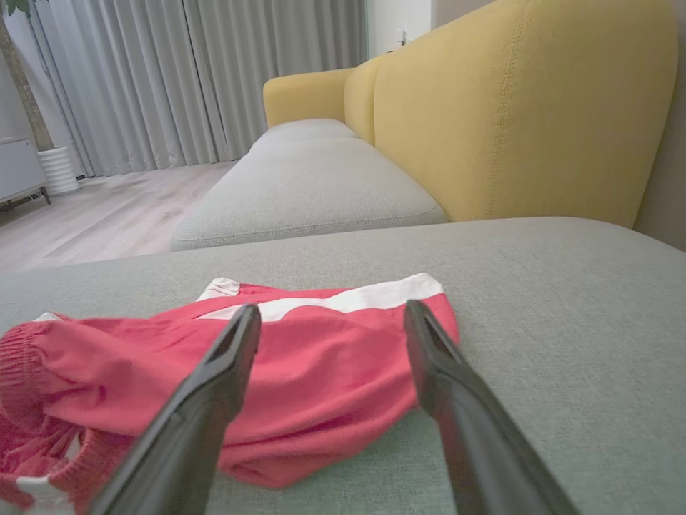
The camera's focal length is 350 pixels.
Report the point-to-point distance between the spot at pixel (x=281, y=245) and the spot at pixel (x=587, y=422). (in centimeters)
35.6 centimeters
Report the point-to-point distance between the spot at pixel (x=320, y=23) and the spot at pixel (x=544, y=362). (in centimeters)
381.6 centimeters
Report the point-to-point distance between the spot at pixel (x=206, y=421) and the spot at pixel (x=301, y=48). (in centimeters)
387.9 centimeters
